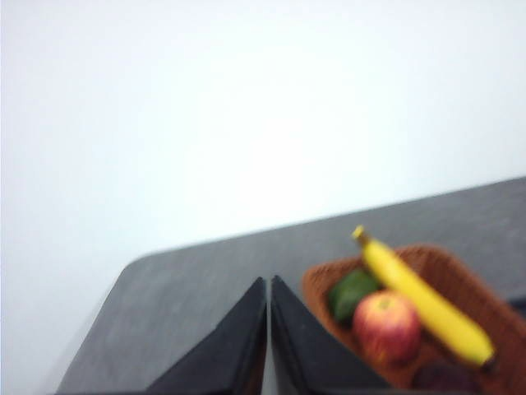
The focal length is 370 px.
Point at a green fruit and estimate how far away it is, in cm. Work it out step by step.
Location: (353, 291)
Edge pixels: (333, 316), (368, 272)
Apparent size = sqrt((368 - 333)**2 + (316 - 272)**2) = 56 px
Real size ~ 7.2 cm
Depth = focal length * real size / apparent size = 370 * 7.2 / 56 = 47.6 cm
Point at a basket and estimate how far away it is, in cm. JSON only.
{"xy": [493, 309], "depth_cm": 38.2}
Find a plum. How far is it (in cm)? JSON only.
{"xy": [448, 379], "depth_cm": 29.8}
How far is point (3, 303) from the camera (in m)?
0.765
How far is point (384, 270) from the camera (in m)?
0.453
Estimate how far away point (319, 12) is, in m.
0.636
